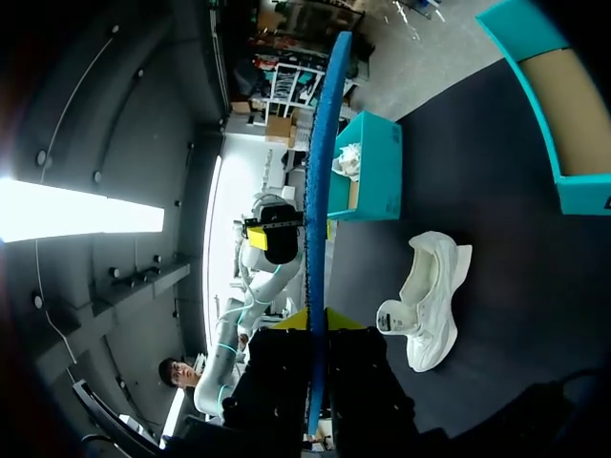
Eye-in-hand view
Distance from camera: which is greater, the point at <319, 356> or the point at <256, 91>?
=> The point at <256, 91>.
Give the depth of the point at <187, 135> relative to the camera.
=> 3.6 m.
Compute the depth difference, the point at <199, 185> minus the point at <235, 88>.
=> 0.8 m.
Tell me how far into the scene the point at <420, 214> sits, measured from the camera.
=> 0.4 m.
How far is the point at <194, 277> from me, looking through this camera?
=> 4.3 m.
